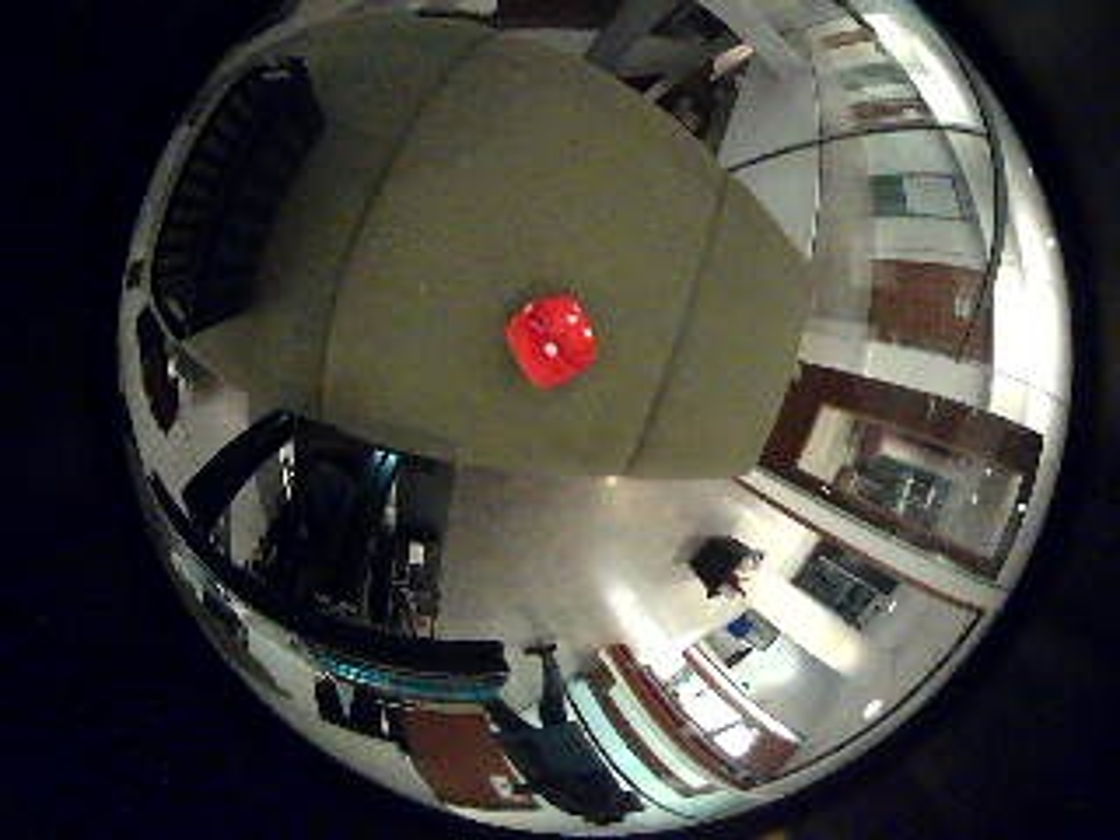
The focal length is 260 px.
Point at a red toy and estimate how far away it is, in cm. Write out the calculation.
Pixel: (551, 337)
Opposite edges: (515, 358), (591, 320)
Size in the image = √((591 − 515)² + (358 − 320)²) = 85 px
True size ≈ 10.9 cm
Distance from the camera = focal length × true size ÷ size in the image = 260 × 10.9 ÷ 85 = 33.3 cm
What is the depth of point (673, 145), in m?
0.41
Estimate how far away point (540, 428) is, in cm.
41.3
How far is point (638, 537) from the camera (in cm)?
122.6
